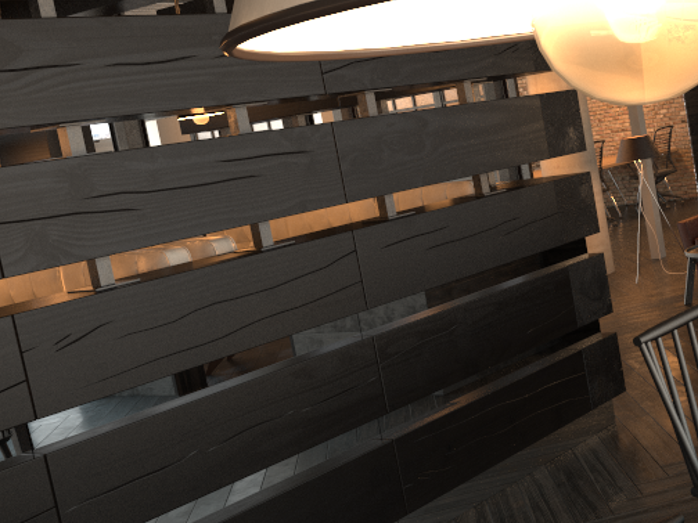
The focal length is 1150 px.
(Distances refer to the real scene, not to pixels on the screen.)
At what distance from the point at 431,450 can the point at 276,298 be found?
2.99ft

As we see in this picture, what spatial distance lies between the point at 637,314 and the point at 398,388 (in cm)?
395

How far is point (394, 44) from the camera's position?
0.67m

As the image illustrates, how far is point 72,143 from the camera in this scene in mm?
3697

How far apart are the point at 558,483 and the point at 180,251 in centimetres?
175

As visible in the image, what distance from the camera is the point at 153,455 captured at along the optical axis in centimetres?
367

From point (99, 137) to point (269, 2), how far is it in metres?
16.3

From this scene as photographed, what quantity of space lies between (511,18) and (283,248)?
335 cm

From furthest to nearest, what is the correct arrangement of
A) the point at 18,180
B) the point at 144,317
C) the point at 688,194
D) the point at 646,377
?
the point at 688,194
the point at 646,377
the point at 144,317
the point at 18,180

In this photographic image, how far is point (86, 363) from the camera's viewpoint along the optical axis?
11.6ft

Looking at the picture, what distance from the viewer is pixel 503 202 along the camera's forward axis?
481 centimetres

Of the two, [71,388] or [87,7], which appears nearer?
[71,388]

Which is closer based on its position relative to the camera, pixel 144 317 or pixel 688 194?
pixel 144 317

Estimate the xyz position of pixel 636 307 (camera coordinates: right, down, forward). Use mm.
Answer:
(2028, 341, 8127)

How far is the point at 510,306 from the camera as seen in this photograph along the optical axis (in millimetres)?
4806

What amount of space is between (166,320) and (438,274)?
1173 mm

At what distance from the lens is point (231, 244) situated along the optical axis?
4.28 m

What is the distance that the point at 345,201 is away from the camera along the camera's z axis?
4225 millimetres

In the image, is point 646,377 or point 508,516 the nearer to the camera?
point 508,516

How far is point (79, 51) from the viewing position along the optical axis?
3582 millimetres

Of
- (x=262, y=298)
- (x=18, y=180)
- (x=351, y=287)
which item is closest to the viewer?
(x=18, y=180)

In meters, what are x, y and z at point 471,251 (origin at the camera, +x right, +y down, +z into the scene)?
(0.48, -0.04, 4.66)

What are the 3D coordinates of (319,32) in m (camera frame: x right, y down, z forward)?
(-0.01, -0.12, 0.63)
